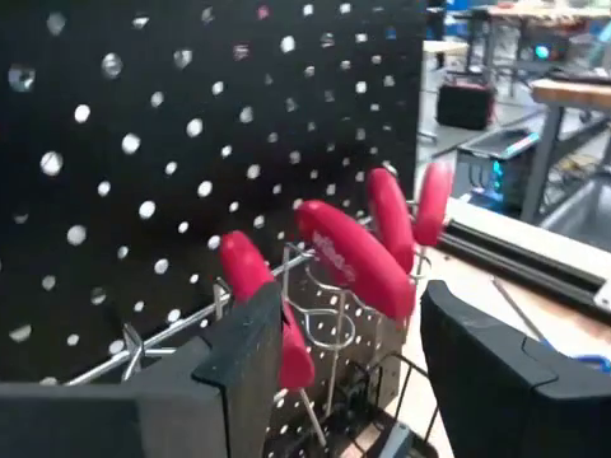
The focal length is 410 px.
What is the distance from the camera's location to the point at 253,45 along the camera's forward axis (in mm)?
167

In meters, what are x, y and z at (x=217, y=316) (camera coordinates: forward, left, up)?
(0.192, 0.041, -0.040)

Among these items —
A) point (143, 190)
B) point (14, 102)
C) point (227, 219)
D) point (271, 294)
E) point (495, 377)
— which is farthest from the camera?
point (227, 219)

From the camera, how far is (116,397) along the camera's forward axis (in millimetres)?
35

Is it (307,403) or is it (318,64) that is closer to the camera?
(318,64)

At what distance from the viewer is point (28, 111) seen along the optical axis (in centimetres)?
12.1

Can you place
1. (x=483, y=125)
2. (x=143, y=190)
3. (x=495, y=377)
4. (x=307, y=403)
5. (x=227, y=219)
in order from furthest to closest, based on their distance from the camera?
(x=483, y=125), (x=307, y=403), (x=227, y=219), (x=143, y=190), (x=495, y=377)

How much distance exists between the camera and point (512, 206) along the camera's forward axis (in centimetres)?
192.3

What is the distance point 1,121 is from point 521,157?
2.060m

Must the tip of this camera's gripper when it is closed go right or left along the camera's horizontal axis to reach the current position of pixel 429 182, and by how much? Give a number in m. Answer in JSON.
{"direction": "right", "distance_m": 0.047}

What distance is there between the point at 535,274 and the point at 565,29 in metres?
4.285

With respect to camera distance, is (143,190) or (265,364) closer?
(265,364)

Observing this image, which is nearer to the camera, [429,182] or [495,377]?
[495,377]

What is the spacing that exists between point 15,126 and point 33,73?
1.6cm

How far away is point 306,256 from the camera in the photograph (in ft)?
0.735

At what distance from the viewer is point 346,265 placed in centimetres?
17.2

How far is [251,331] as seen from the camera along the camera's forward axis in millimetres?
76

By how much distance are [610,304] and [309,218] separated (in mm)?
489

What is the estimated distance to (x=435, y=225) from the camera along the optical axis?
18.4 cm

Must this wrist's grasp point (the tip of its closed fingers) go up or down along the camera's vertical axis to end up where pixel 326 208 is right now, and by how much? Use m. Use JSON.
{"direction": "up", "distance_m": 0.030}

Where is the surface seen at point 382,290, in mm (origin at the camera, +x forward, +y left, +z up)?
(157, -30, -24)

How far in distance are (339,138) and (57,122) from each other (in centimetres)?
13.2

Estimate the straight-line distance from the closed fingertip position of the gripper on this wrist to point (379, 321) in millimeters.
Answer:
212

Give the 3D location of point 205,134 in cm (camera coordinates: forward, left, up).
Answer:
(16.4, 3.9, 3.7)

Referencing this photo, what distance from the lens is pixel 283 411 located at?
10.25 inches

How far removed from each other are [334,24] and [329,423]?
0.886ft

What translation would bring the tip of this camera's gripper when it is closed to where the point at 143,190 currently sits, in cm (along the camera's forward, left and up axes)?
(4.4, 7.3, 3.4)
